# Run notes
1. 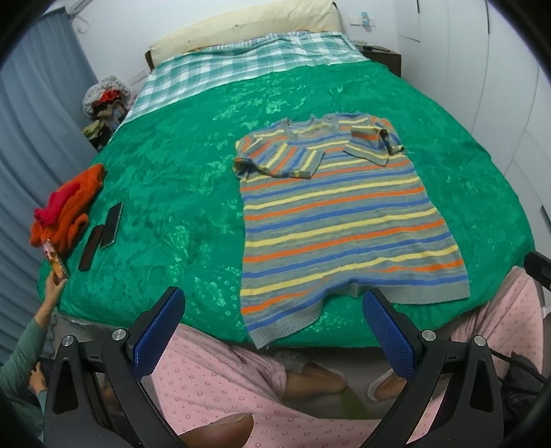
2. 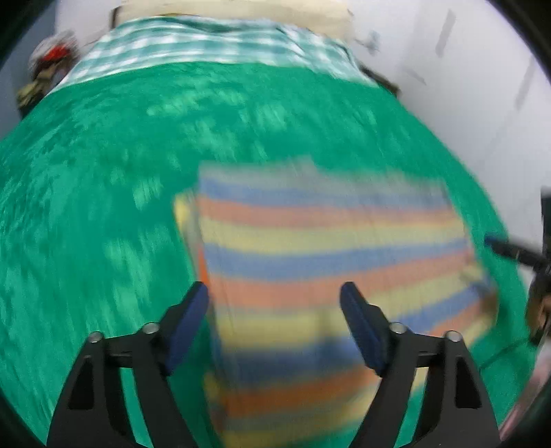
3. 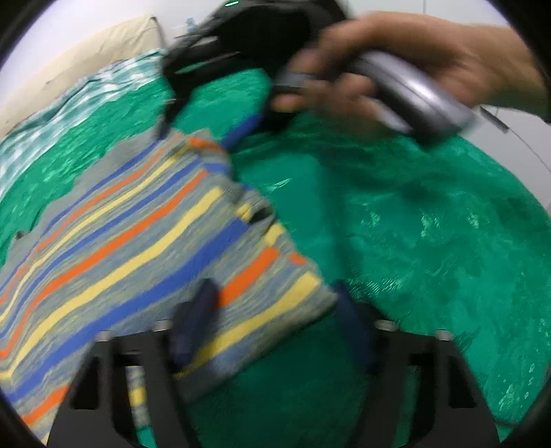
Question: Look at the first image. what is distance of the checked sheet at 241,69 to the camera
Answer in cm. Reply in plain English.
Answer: Looking through the camera, the checked sheet at 241,69 is about 108.1 cm away.

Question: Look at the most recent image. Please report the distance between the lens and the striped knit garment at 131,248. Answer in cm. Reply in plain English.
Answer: Along the camera's viewing axis, the striped knit garment at 131,248 is 11.3 cm out.

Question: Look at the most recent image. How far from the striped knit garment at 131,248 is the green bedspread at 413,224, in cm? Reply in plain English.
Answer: Going straight from the green bedspread at 413,224 to the striped knit garment at 131,248 covers 18.4 cm.

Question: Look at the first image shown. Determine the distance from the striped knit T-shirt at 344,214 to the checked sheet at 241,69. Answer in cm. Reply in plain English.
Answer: Straight-line distance, the striped knit T-shirt at 344,214 to the checked sheet at 241,69: 127.8 cm.

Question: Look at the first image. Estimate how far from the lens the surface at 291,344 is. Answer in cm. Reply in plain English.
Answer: In camera coordinates, the surface at 291,344 has a depth of 26.6 cm.

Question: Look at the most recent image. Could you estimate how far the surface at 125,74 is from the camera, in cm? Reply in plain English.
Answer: The distance between the lens and the surface at 125,74 is 74.7 cm.

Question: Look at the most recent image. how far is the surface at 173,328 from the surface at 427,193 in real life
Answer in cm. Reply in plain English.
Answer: The surface at 427,193 and the surface at 173,328 are 18.4 cm apart.

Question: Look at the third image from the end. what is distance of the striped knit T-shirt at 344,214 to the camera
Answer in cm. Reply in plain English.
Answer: The camera is separated from the striped knit T-shirt at 344,214 by 34.8 cm.

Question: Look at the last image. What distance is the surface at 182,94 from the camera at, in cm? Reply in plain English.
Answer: The range from the camera to the surface at 182,94 is 10.3 cm.

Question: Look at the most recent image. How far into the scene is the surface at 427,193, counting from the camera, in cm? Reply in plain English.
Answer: The surface at 427,193 sits 13.1 cm from the camera.

